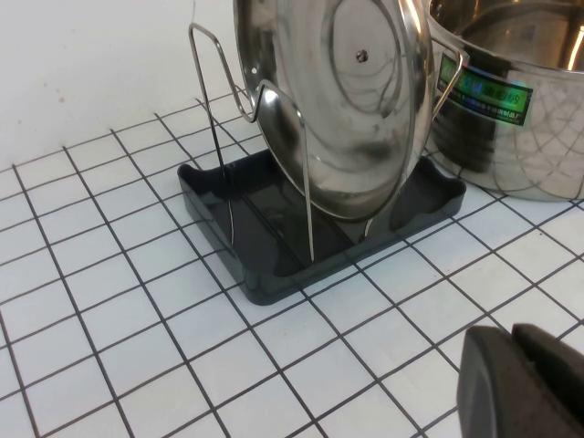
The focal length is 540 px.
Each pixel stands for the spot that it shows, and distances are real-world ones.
### What is the direct line distance between the point at [225, 160] and the point at [448, 253]?
227mm

### farther from camera: the point at [538, 300] or the point at [225, 160]?
the point at [225, 160]

### For this image, determine the depth of the point at [172, 130].
565mm

### depth of the point at [448, 253]
422mm

### Which is closest to the camera between the point at [66, 130] and the point at [172, 213]?
the point at [172, 213]

### Find the depth of the point at [61, 173].
527mm

